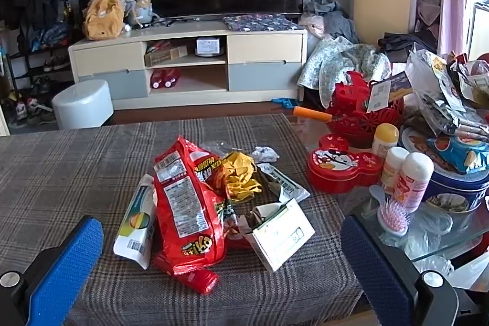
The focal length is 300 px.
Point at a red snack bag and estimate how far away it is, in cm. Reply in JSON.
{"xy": [186, 203], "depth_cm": 39.9}
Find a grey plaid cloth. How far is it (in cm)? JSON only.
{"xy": [27, 188], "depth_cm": 55.1}
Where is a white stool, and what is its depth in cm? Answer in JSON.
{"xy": [82, 106], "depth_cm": 143.2}
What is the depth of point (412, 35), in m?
1.552
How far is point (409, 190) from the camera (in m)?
0.425
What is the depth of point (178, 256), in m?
0.353
